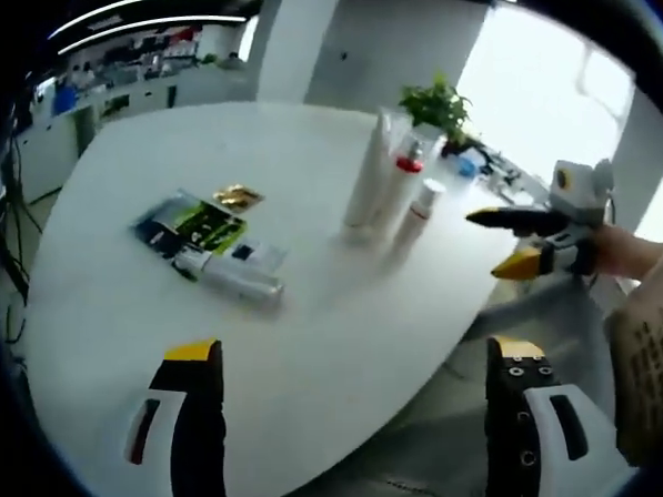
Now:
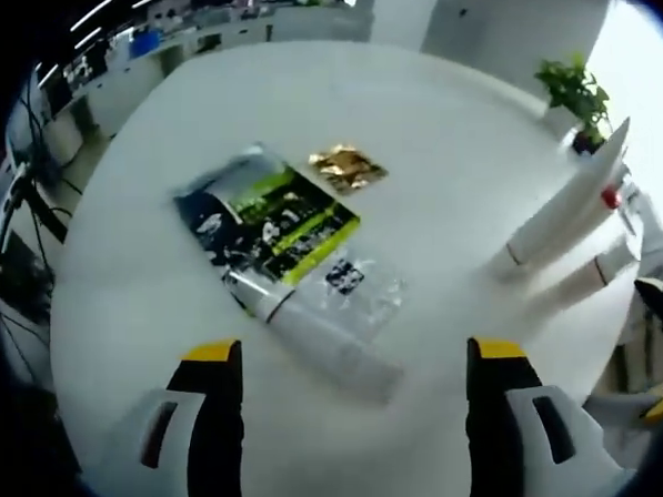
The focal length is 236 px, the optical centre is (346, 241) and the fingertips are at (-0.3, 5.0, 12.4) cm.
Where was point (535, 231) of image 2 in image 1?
[354, 200]
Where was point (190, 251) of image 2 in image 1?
[147, 254]
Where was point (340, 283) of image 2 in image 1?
[240, 254]
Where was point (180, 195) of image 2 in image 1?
[134, 224]
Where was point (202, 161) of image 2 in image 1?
[141, 200]
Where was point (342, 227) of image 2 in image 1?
[238, 230]
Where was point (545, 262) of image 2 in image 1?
[381, 224]
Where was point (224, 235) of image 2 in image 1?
[168, 242]
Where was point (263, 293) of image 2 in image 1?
[195, 260]
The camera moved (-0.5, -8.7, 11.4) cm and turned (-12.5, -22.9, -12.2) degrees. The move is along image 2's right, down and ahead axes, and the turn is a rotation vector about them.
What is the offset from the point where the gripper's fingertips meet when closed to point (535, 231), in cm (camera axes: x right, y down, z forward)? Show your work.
Match in image 1: (354, 200)
Lens distortion: significant, but it mostly cancels in the depth
Without the rotation = (354, 200) rotated by (12.5, 22.9, 12.2) degrees = (476, 150)
Parallax in y = 150 - 231 = -81 px
Pixels from centre = 150 - 241 = -91 px
Depth = (focal length * move down - pixels from centre * move ahead) / parallax = (236 * (-8.7) - (-91) * 11.4) / (-81) = (-2053.2 - (-1037.4)) / (-81) = -1015.8 / (-81) = 12.5 cm
Right of the camera: about 13.2 cm
Down from the camera: about -0.7 cm
Offset = (right, down, depth) - fingertips = (13.2, -0.7, 12.5) - (-0.3, 5.0, 12.4) = (13.5, -5.7, 0.1) cm
Between the fingers? no
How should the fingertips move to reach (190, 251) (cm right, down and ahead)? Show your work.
Match in image 1: (147, 254)
Lens distortion: too large to triangulate
Depth by eye: about 16.4 cm
Right of the camera: about -12.9 cm
Down from the camera: about 0.8 cm
Offset = (right, down, depth) - fingertips = (-12.9, 0.8, 16.4) - (-0.3, 5.0, 12.4) = (-12.6, -4.2, 4.0) cm
Between the fingers? no
